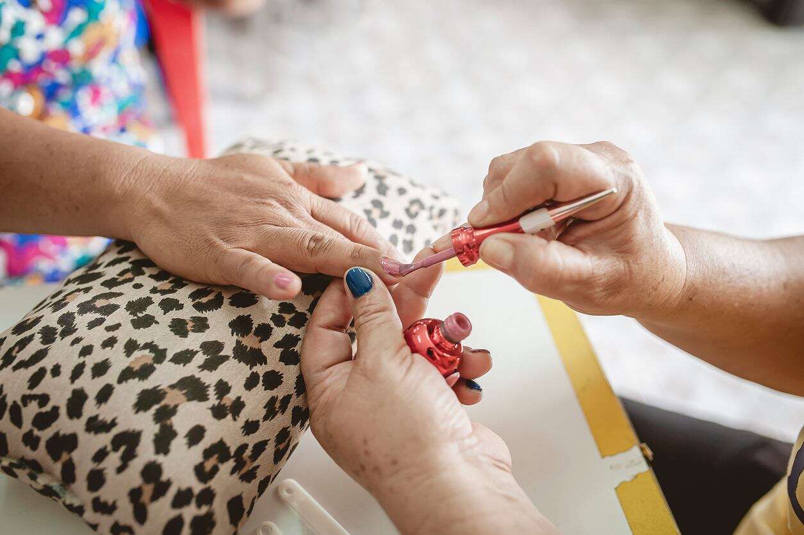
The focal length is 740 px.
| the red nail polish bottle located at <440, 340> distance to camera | 0.46 m |
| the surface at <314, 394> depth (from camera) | 0.47 m |
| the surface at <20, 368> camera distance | 0.45 m |
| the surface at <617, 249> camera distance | 0.48 m |
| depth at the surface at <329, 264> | 0.50 m |
